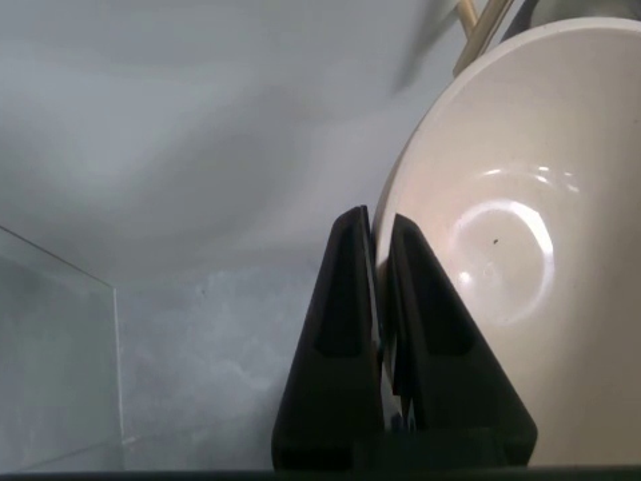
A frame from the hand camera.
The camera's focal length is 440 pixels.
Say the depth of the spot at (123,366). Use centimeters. It's 71.0 centimeters away.
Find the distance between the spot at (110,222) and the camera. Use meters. That's 0.455 meters.
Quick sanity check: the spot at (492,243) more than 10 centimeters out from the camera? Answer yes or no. yes
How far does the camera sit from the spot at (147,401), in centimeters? About 70.4 centimeters from the camera.
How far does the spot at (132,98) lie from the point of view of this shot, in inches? Approximately 11.0 inches.
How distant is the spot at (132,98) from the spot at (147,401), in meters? Roughly 0.570 meters in a straight line.
